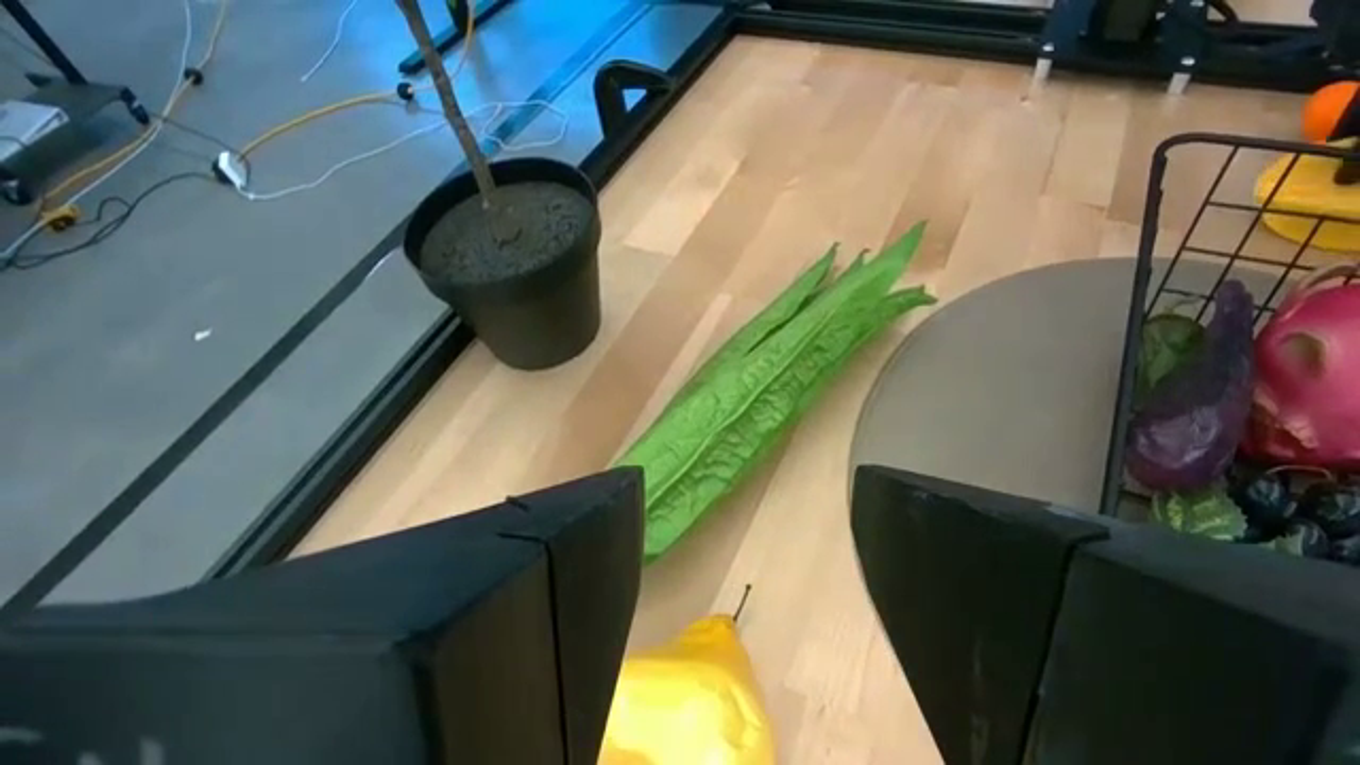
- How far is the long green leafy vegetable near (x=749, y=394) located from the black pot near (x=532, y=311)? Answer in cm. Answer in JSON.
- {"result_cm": 15.5}
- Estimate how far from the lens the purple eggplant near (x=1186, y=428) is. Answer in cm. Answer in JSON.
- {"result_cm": 31.1}
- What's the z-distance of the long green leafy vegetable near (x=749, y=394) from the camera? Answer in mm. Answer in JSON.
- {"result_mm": 395}
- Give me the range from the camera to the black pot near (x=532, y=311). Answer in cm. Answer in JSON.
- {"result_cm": 44.8}
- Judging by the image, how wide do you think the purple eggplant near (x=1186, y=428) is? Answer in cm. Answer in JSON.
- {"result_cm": 4.0}
